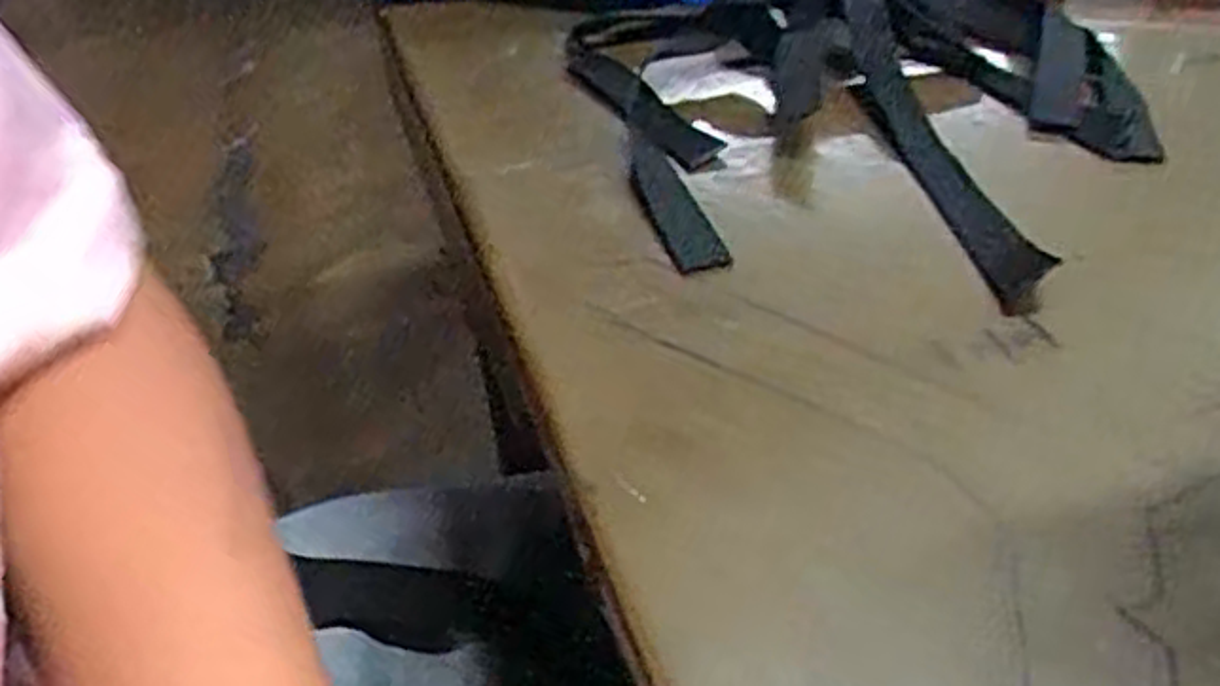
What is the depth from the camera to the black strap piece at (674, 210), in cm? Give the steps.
Edge pixels: (629, 128), (714, 268)
Real span across the view: about 5.3 cm
Span in pixels = sqrt((714 - 629)^2 + (268 - 128)^2) = 164 px
Focal length: about 1100 px
Depth = focal length * real span / span in pixels = 1100 * 5.3 / 164 = 35.5 cm
